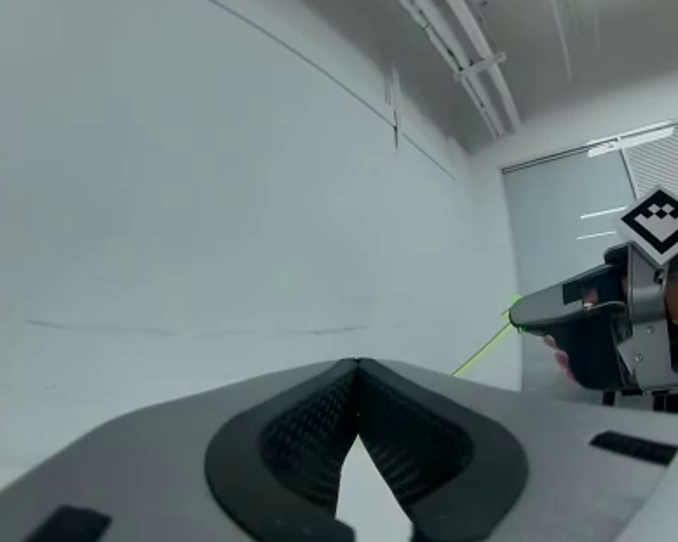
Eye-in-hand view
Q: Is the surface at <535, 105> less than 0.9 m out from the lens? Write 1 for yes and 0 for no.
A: 0
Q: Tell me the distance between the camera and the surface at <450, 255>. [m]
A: Estimated at 1.67 m.
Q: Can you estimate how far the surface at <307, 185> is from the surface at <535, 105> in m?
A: Close to 2.46 m.
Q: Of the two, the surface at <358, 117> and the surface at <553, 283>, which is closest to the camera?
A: The surface at <358, 117> is closer.
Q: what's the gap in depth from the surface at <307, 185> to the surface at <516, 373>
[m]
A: Close to 0.99 m.
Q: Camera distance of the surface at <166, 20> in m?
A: Roughly 0.52 m from the viewpoint.
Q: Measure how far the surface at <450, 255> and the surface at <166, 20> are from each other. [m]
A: My estimate is 1.86 m.
